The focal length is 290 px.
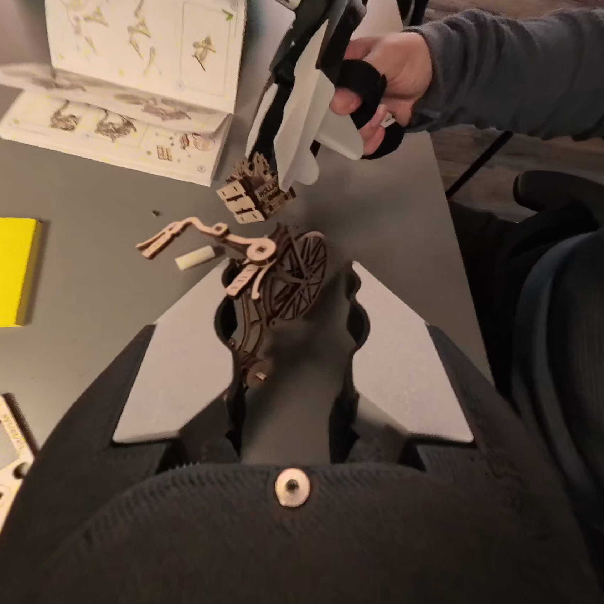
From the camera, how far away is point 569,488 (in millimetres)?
268

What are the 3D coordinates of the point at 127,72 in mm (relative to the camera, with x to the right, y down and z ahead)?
(-160, -211, 250)

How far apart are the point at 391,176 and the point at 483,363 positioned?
18.9cm

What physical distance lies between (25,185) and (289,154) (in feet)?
0.696

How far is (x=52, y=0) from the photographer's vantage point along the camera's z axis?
0.225 metres

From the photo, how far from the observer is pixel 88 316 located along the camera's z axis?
0.191 metres

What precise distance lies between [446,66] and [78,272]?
11.69 inches

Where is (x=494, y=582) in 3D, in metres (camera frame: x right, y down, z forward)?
(0.027, 0.039, 0.043)

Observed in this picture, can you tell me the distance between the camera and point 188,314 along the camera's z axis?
96 mm

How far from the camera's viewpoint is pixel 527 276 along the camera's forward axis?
1.074 ft

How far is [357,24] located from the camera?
0.154m

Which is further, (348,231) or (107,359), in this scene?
(348,231)

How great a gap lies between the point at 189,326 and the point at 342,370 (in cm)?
14.5

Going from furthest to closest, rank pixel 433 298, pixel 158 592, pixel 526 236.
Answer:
1. pixel 526 236
2. pixel 433 298
3. pixel 158 592

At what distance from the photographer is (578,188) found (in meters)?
0.451

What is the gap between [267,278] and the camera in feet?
0.415

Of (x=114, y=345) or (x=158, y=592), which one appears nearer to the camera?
(x=158, y=592)

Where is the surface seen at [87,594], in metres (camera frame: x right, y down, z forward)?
(-0.029, 0.040, 0.040)

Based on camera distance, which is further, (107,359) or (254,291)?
(107,359)

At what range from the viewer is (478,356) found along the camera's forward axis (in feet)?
0.780

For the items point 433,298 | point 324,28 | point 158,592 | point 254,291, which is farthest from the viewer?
point 433,298

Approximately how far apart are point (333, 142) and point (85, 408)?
0.176 meters

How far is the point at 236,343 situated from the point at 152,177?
15.8 cm
